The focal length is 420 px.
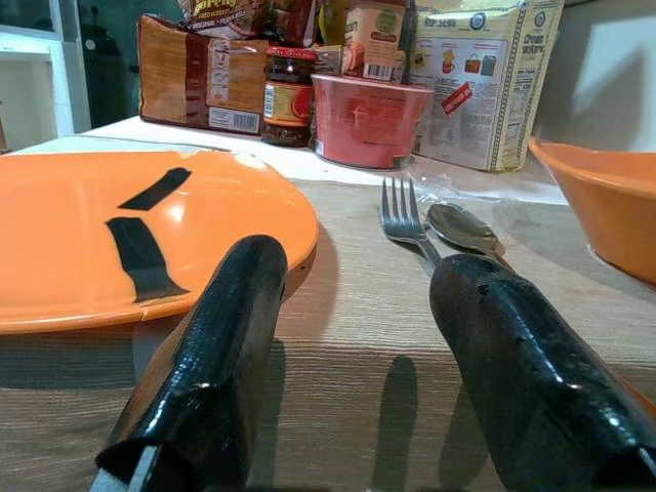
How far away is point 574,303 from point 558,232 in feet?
0.375

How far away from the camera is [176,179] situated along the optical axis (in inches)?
10.94

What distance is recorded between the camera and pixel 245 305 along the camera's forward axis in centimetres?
7.1

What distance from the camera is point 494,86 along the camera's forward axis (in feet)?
1.486

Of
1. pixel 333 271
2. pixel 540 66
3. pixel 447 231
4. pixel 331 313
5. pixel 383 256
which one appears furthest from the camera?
pixel 540 66

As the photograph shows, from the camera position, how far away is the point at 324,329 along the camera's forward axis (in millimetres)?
158

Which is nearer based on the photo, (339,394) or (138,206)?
(339,394)

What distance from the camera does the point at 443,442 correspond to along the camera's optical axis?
0.564ft

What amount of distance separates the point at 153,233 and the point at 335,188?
0.171 meters

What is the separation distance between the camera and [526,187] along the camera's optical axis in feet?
1.474

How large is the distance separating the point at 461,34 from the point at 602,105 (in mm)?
186

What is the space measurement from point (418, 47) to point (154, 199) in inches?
15.69

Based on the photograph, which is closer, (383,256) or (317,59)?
(383,256)

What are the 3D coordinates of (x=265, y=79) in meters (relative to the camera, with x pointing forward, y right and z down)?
(0.496, -0.075, -0.195)

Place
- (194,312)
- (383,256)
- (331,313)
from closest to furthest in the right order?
(194,312)
(331,313)
(383,256)

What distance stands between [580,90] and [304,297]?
51.5 centimetres

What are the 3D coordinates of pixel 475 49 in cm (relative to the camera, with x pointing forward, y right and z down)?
(45.5, 16.3, -21.3)

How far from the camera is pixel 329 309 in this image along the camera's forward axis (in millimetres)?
172

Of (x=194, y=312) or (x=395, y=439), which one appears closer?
(x=194, y=312)

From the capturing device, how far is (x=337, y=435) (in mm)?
167

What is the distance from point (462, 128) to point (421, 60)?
3.91 inches

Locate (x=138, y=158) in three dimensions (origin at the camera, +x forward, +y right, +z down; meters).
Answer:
(0.302, -0.139, -0.061)

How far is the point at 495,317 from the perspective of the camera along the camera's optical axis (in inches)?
2.90
